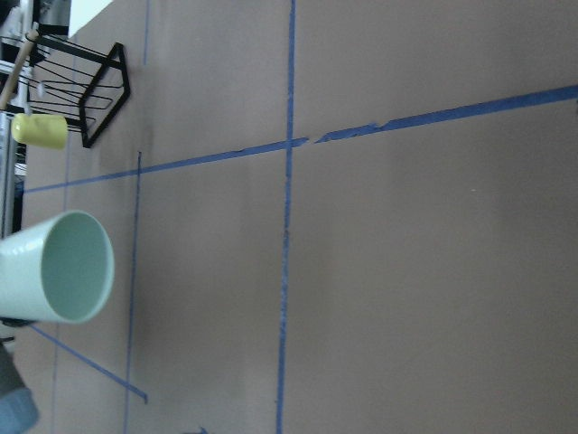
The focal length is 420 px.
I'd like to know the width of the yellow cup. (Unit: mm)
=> 63 millimeters
